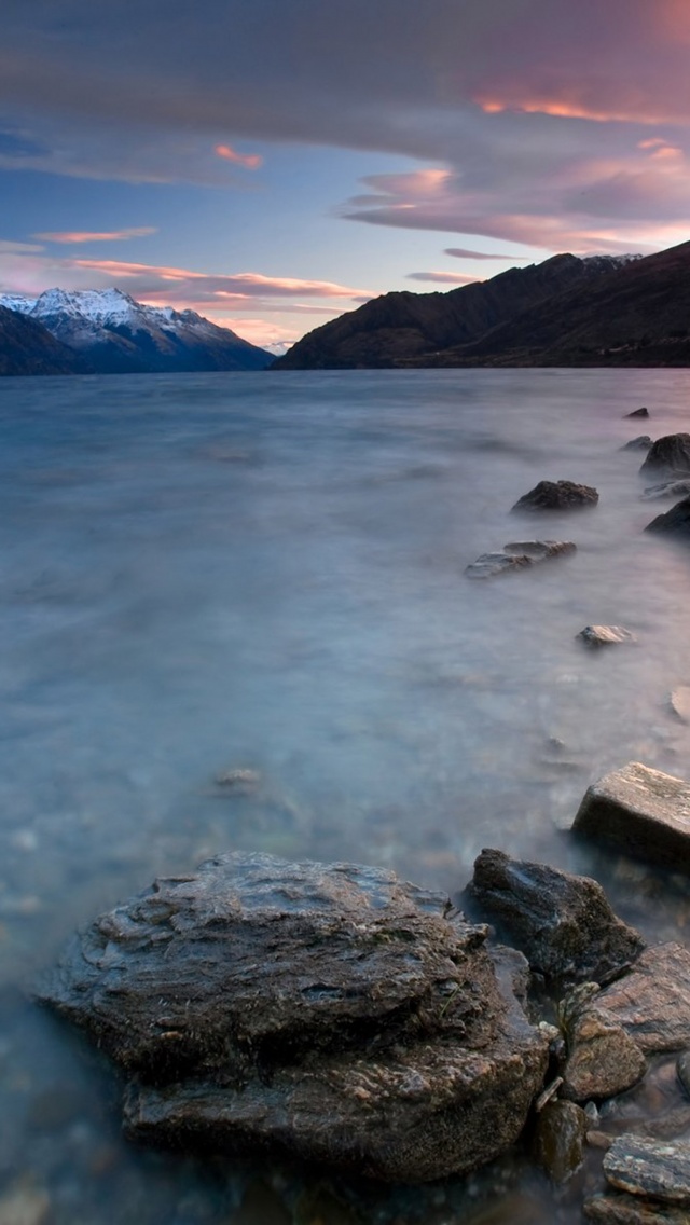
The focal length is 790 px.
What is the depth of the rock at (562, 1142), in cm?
279.7
